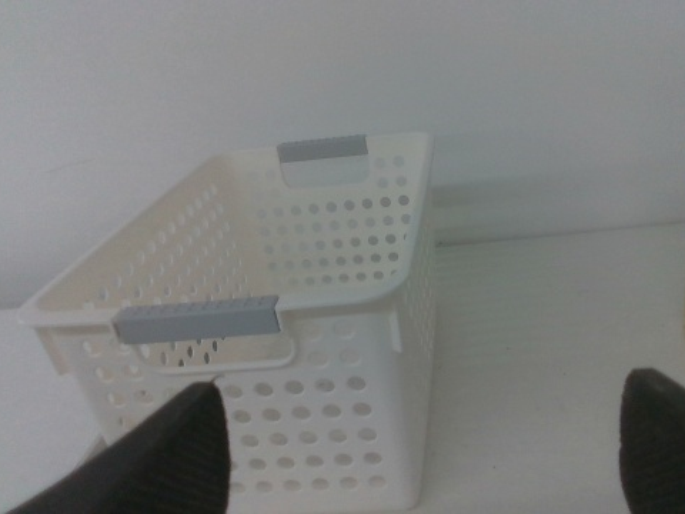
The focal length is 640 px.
In the real world, how wide is the grey handle strip located at (224,319)?

Around 1.5 centimetres, I'd say.

